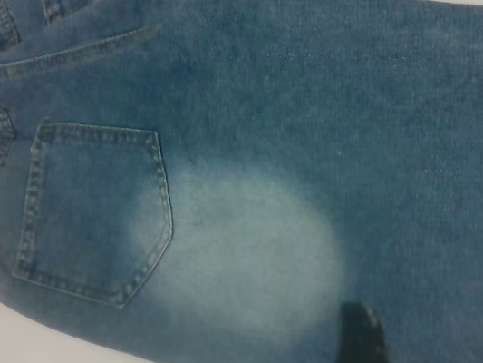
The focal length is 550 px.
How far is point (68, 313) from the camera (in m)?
0.41
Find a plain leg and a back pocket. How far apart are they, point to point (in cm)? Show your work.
Plain leg: pixel (255, 242), depth ≈ 33.9 cm
Back pocket: pixel (94, 206), depth ≈ 40.0 cm
Difference in the image plane ≈ 12.0 cm
Depth difference = 40.0 - 33.9 = 6.1 cm
Total distance = √(difference in the image plane² + depth difference²) = √(12.0² + 6.1²) = 13.5 cm
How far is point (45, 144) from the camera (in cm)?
42.5
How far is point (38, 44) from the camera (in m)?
0.43
